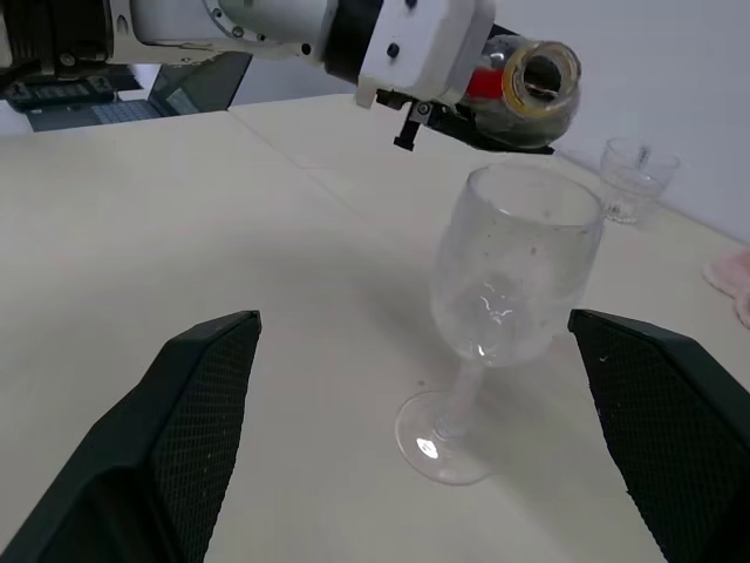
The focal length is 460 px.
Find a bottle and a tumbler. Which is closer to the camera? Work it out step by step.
Bottle: pixel (534, 87), depth ≈ 20.4 cm
Tumbler: pixel (635, 176), depth ≈ 55.9 cm
Compare the depths: 20.4 < 55.9
Answer: bottle
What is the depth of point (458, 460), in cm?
28.8
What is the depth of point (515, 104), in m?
0.206
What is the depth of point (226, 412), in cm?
8.0
